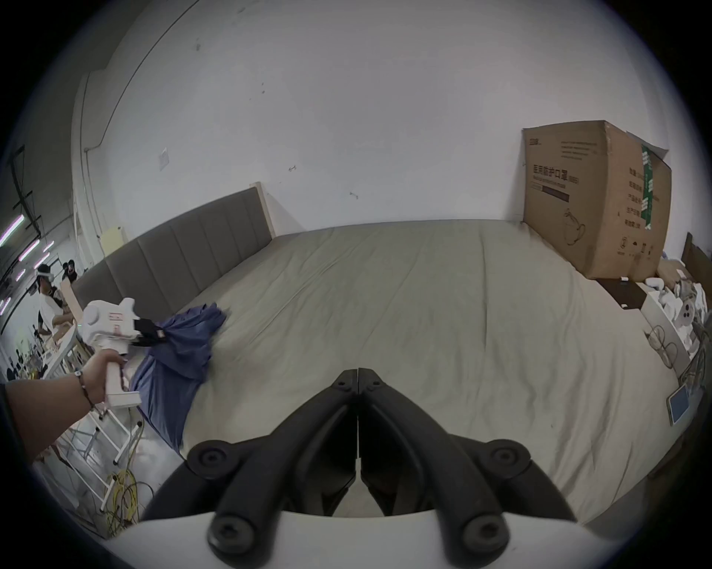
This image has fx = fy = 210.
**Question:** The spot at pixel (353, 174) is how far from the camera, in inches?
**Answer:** 40.0in

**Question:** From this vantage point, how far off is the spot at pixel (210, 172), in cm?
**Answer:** 117.2cm

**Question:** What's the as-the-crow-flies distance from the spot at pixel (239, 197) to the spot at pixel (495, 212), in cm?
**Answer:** 139.4cm

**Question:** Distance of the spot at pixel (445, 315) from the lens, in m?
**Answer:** 0.420m

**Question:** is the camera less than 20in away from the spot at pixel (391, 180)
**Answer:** No

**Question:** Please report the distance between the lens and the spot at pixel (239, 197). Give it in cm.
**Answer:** 99.8cm

